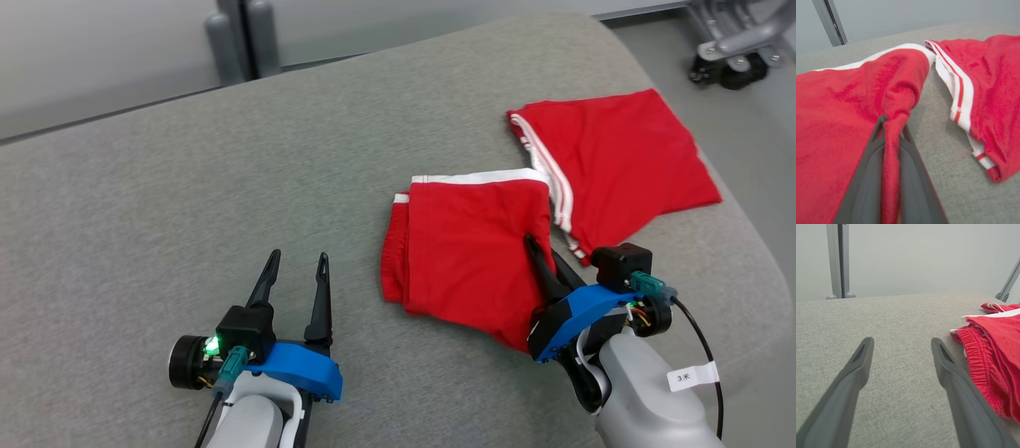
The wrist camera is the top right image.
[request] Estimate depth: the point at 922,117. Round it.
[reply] 6in
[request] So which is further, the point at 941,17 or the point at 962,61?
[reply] the point at 941,17
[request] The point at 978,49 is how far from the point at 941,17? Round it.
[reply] 19in
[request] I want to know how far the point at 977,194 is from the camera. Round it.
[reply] 5in
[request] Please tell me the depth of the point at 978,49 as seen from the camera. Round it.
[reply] 8in
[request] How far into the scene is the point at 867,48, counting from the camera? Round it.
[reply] 11in
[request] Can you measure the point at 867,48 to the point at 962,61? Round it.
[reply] 7in
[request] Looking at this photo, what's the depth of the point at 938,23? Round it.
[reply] 24in
